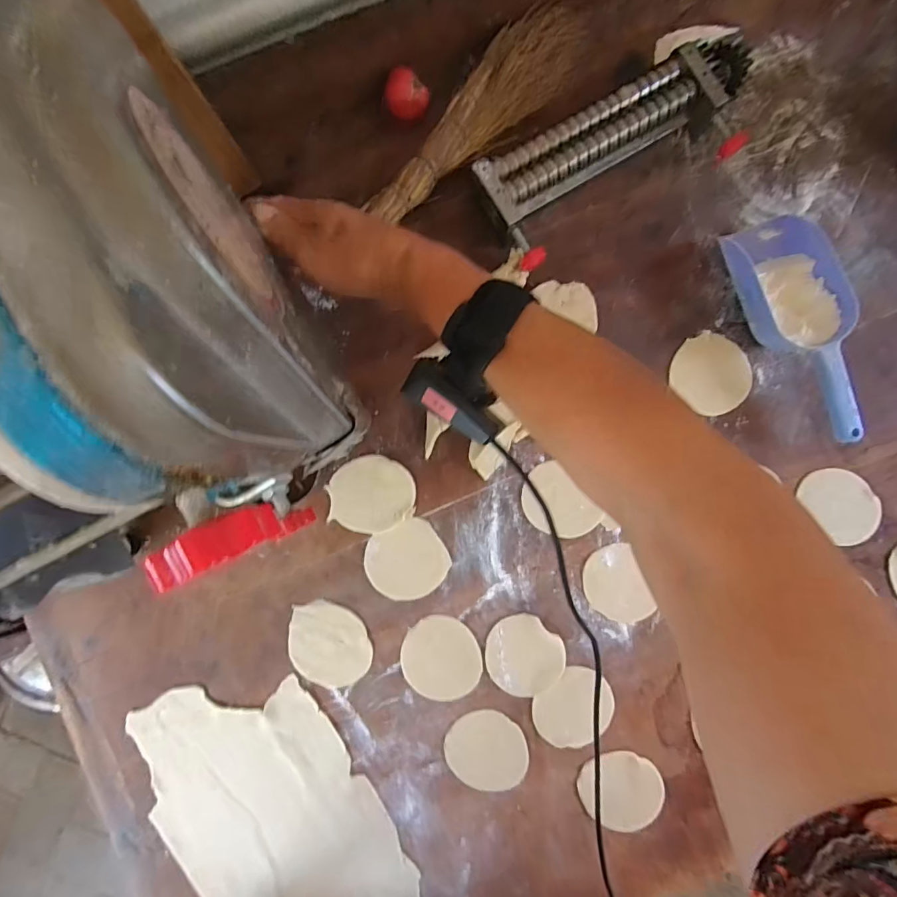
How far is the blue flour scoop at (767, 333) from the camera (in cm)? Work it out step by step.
Edge pixels: (768, 220), (854, 443)
Actual size ≈ 23.3 cm
Size in the image = √((854 − 768)² + (443 − 220)²) = 239 px
Focal length ≈ 470 px
Depth = focal length × actual size / size in the image = 470 × 23.3 / 239 = 45.8 cm
